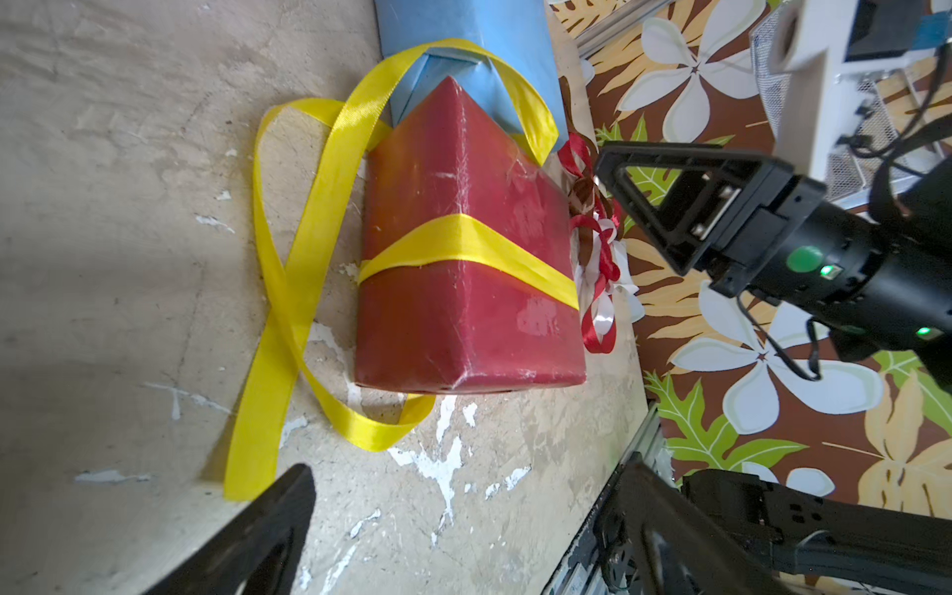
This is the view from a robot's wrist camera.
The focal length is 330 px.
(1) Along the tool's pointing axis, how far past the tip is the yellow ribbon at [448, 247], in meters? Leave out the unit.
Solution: 0.07
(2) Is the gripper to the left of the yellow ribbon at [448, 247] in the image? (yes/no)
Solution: no
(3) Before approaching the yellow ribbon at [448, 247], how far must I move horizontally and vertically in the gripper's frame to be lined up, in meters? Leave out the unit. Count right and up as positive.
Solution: [-0.01, 0.04]
